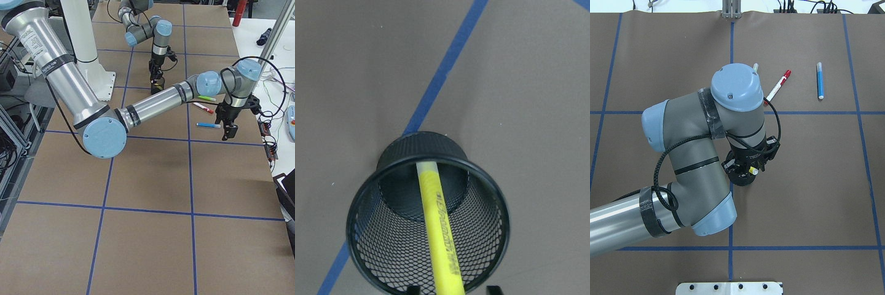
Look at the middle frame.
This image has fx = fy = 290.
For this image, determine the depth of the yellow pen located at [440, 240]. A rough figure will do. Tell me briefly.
Looks like 162mm.

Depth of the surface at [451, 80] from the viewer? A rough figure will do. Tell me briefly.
Maybe 234mm.

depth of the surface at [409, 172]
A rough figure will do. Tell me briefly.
Depth: 241mm.

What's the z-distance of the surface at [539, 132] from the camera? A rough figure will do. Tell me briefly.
The surface at [539, 132] sits about 250mm away.

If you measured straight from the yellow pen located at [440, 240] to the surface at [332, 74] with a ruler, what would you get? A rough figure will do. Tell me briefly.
That's roughly 154mm.

